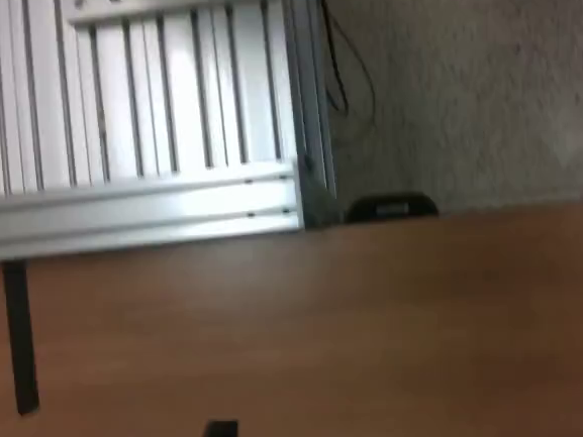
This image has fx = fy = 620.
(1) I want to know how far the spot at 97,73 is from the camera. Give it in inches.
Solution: I'd say 20.9 inches.
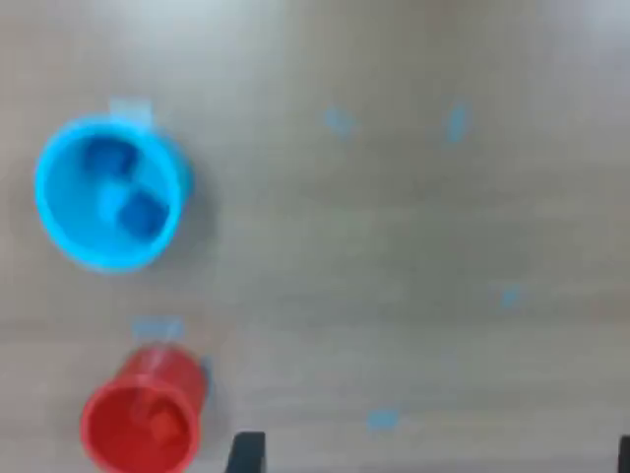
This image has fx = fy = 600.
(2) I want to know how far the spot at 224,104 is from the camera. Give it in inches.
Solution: I'd say 18.6 inches.
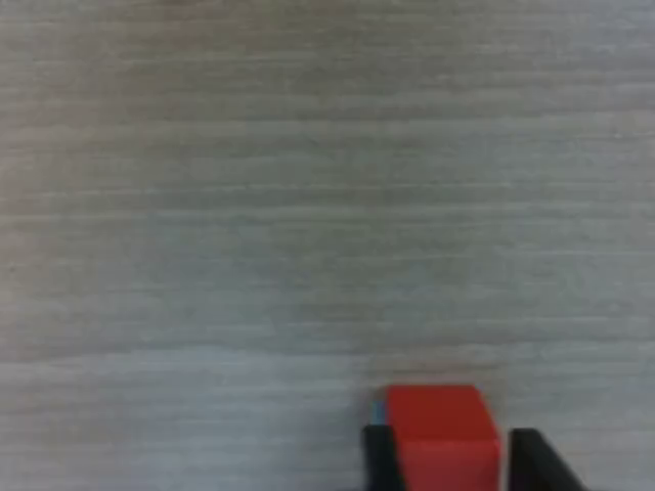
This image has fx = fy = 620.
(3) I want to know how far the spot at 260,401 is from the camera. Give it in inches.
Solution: I'd say 6.8 inches.
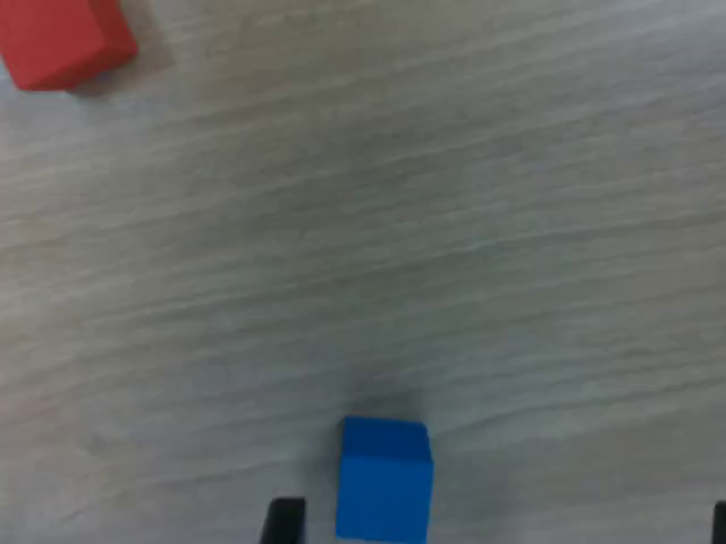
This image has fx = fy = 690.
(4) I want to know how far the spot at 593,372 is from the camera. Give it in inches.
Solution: I'd say 8.3 inches.
